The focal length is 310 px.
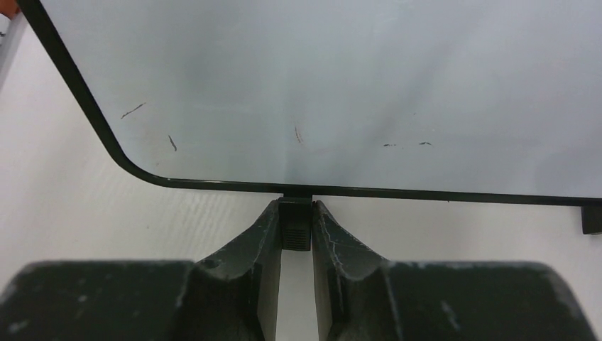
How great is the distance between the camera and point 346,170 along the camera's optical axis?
0.406 feet

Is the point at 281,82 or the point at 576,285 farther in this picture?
the point at 576,285

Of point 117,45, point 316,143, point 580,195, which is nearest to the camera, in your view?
point 117,45

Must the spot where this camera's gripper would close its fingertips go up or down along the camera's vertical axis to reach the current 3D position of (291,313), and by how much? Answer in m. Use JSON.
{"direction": "down", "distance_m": 0.052}

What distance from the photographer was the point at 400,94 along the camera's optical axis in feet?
0.31

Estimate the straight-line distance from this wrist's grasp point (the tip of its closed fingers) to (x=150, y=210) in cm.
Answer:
7.2

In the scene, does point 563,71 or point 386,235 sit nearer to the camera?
point 563,71

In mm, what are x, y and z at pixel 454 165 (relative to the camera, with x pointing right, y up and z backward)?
(62, 3, -123)

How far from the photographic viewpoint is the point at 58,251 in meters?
0.15

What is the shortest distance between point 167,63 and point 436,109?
8.4 cm

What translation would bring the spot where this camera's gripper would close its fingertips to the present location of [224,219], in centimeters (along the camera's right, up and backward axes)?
(-3.6, -0.7, -0.3)

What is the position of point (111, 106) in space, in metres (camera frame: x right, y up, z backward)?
(-0.061, 0.021, -0.098)

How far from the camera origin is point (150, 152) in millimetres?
115

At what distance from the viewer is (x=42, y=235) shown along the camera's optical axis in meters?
0.15

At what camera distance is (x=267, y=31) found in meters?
0.08

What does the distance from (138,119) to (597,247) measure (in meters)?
0.22

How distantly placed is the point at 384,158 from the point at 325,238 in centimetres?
4.3

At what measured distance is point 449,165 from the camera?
0.403ft

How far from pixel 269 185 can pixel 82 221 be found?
97 millimetres

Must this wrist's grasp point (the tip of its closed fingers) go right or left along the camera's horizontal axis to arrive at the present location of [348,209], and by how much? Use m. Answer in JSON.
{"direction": "right", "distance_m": 0.026}

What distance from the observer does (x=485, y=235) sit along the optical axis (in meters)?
0.16

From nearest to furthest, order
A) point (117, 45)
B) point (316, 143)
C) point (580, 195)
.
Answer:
1. point (117, 45)
2. point (316, 143)
3. point (580, 195)

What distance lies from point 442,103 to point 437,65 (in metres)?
0.01

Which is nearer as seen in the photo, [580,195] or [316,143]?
[316,143]

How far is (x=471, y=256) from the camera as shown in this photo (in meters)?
0.15

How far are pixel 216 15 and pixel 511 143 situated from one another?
10.9cm

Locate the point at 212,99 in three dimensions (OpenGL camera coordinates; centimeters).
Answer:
(-2.7, 2.2, -9.6)
